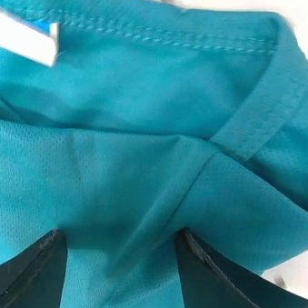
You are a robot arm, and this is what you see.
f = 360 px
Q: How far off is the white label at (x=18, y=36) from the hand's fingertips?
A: The white label at (x=18, y=36) is located 8.3 cm from the end effector's fingertips.
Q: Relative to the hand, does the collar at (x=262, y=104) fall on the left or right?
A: Aligning the TCP with the collar at (x=262, y=104) requires a shift to the right.
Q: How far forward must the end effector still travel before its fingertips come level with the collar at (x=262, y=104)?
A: In the gripper's forward direction, the gap from the tips to the collar at (x=262, y=104) measures 1.2 cm.
